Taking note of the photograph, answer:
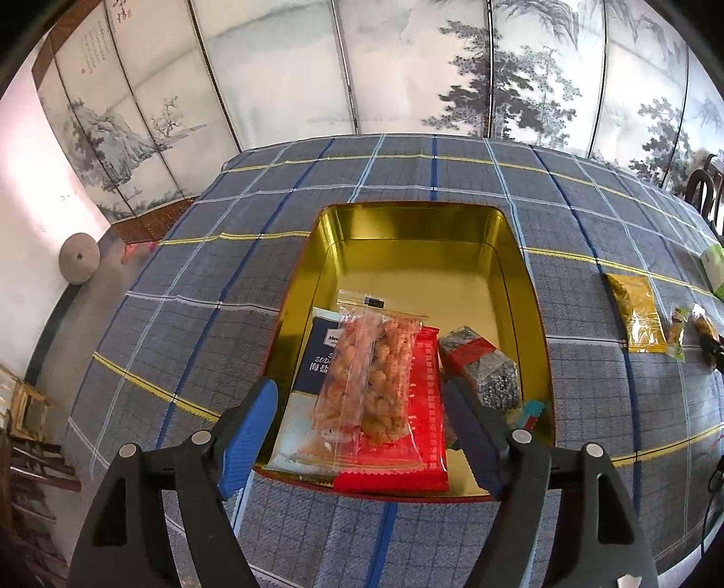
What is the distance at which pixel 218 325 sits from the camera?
25.5 centimetres

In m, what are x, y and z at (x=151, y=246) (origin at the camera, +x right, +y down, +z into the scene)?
(-1.523, -0.447, 1.573)

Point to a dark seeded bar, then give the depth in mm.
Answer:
[479,367], 141 mm

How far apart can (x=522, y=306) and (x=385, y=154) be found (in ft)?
1.208

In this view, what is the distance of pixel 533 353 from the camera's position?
0.163 meters

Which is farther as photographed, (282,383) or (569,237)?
(569,237)

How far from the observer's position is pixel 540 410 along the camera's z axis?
0.136 meters

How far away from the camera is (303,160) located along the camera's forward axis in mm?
462

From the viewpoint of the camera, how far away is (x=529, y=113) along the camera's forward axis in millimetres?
675

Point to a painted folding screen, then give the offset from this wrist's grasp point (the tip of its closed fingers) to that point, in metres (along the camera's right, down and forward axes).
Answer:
(362, 68), offset (0.005, -0.856, 0.562)

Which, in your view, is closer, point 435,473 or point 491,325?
point 435,473

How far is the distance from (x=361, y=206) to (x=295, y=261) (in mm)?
93

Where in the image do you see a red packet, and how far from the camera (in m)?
(425, 407), 0.149 m

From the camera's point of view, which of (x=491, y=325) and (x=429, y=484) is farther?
(x=491, y=325)

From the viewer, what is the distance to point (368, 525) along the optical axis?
141 millimetres

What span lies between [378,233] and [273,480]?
0.245m

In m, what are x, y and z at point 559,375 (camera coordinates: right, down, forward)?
(0.159, 0.055, 0.178)

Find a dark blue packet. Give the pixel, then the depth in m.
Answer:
(321,357), 0.179 m

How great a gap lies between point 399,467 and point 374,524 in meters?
0.072

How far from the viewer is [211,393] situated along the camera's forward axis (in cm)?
21.1

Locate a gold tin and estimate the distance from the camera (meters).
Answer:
[529, 289], 0.174 meters

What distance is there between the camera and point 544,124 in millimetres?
692
